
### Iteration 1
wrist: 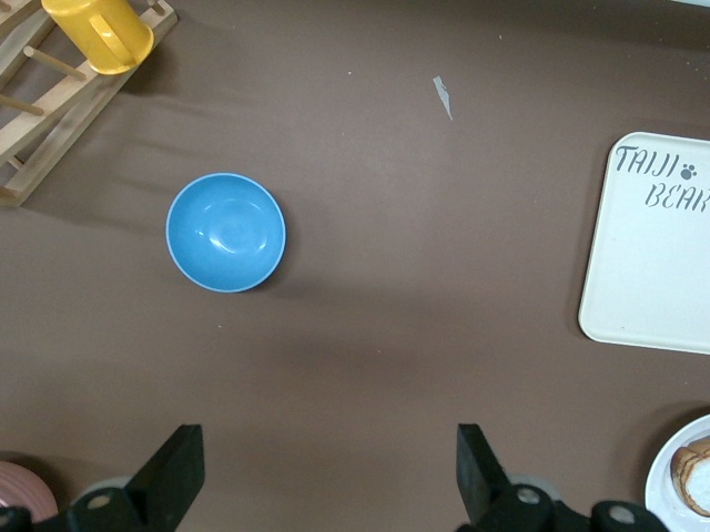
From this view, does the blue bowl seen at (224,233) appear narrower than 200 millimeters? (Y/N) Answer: Y

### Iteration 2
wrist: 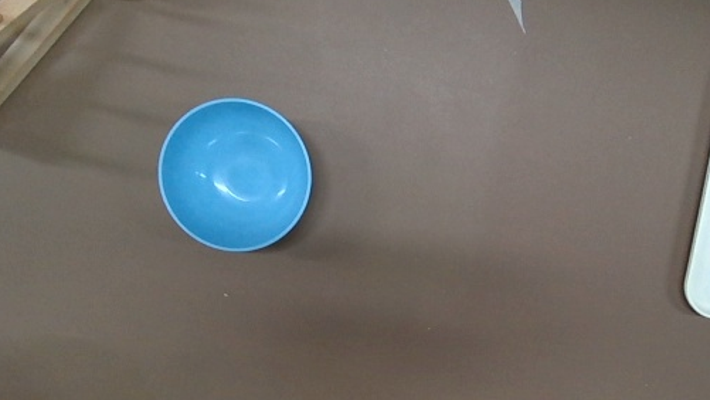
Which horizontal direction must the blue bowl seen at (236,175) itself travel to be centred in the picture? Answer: right
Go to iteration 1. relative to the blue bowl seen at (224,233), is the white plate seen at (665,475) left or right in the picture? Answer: right
